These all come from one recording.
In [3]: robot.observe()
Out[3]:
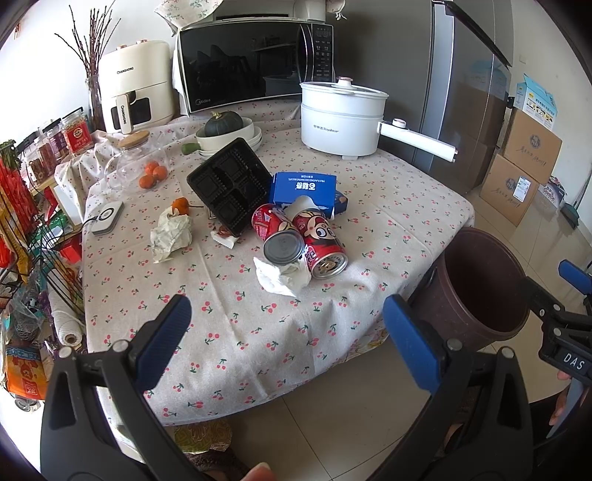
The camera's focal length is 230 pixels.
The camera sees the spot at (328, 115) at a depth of 19 in.
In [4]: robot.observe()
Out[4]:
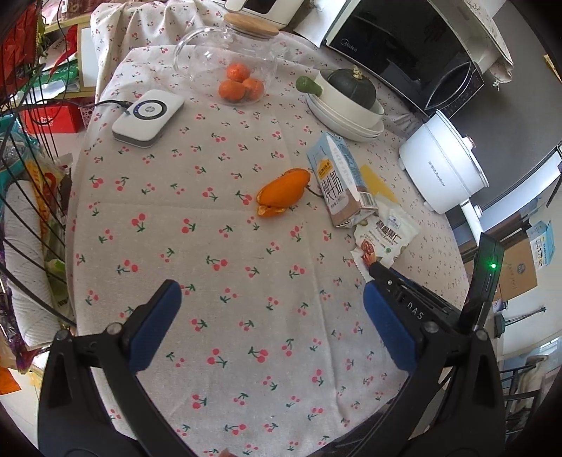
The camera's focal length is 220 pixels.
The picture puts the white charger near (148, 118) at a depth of 8 in.
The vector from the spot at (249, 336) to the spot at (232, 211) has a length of 5 in.
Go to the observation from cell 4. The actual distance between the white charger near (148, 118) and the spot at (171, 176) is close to 3 in.
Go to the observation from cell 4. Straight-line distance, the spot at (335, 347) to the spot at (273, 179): 8 in.
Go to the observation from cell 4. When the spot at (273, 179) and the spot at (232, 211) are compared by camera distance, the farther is the spot at (273, 179).
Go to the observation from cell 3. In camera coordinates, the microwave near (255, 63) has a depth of 19 in.
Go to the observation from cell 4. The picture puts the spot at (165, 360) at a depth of 5 in.
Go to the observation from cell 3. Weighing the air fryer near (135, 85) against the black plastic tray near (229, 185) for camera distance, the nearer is the black plastic tray.
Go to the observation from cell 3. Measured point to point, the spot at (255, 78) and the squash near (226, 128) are 8 in apart.
